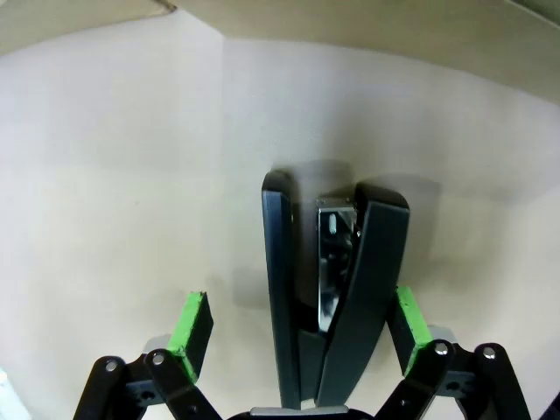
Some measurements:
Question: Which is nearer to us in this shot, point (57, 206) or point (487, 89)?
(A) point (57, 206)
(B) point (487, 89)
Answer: B

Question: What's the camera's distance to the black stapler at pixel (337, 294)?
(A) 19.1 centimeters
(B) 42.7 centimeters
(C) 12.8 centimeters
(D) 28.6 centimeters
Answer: C

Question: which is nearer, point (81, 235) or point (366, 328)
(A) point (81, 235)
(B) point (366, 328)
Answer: B

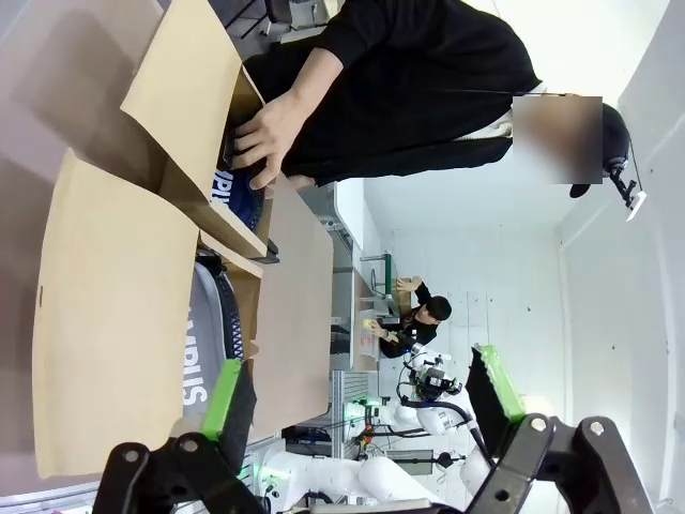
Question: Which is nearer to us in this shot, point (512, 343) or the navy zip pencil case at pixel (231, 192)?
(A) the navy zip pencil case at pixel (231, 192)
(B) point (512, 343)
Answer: A

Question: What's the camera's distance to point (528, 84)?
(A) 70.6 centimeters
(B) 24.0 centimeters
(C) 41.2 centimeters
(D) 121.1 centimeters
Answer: A

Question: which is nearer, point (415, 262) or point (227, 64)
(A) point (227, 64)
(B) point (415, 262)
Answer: A

